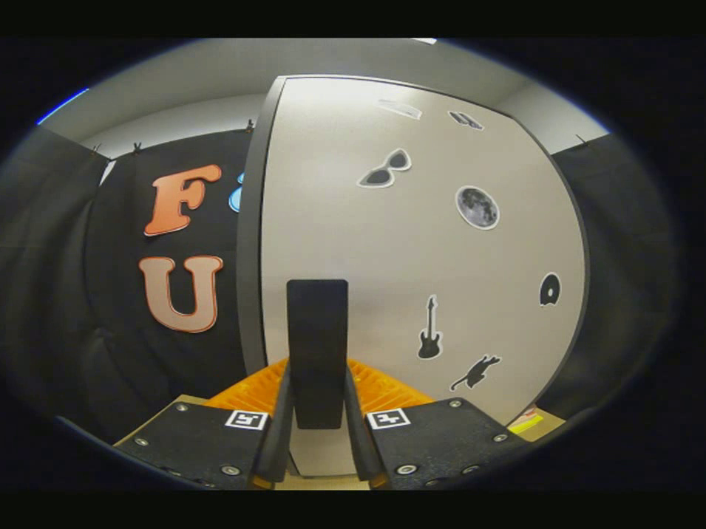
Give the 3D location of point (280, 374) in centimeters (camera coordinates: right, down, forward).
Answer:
(-4.3, 7.8, 12.7)

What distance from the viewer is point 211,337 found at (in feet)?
2.183

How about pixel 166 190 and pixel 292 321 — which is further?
pixel 166 190

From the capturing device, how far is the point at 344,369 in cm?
13.2

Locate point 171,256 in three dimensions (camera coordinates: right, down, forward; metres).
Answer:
(-0.618, -0.035, 0.635)

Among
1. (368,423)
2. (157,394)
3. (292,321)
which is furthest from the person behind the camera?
(157,394)

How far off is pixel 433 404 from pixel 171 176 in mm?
1042

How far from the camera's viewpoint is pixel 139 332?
0.566m

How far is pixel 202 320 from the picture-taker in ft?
2.158

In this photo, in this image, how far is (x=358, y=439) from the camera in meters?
0.063

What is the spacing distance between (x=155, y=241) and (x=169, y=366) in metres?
0.538

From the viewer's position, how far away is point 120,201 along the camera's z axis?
0.584 metres

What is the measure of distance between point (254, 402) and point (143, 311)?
86.5 cm

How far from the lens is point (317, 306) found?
0.426 ft

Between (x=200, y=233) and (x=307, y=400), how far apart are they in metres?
0.767

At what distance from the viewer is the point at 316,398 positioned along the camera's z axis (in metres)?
0.128

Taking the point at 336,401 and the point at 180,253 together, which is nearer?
the point at 336,401

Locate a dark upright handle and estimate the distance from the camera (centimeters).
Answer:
(317,345), 13.0 centimeters

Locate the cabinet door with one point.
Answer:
[424, 242]
